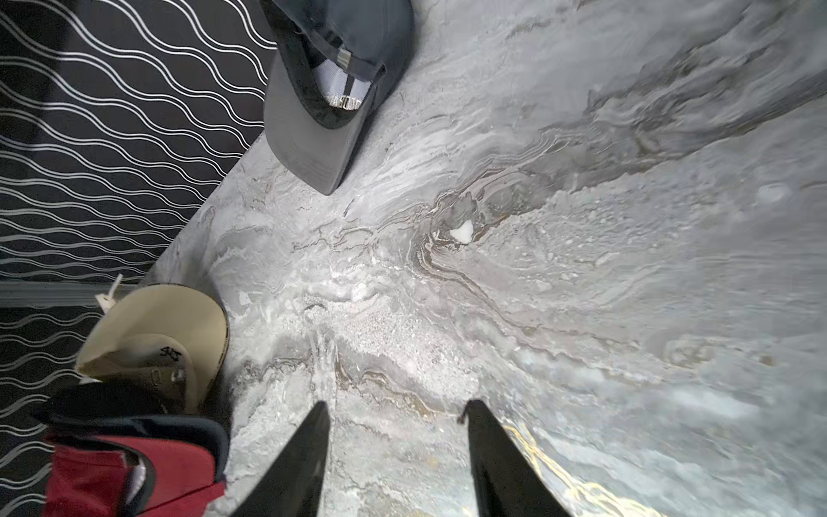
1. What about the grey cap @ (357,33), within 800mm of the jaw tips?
yes
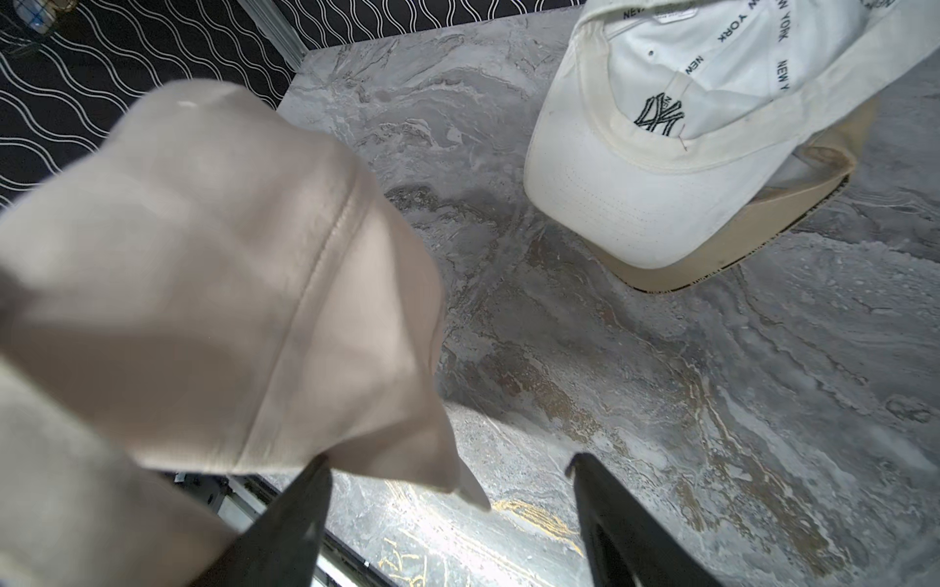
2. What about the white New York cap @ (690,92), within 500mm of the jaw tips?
yes
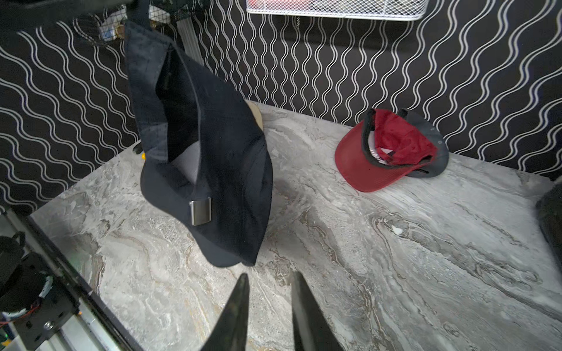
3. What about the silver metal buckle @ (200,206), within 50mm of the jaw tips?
no
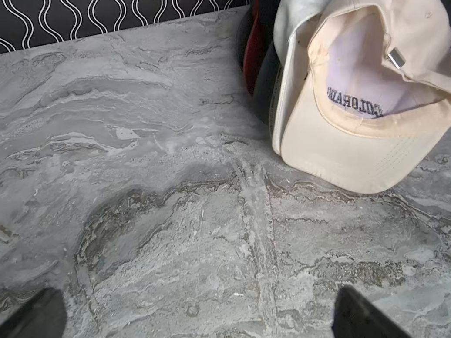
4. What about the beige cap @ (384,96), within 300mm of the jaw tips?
no
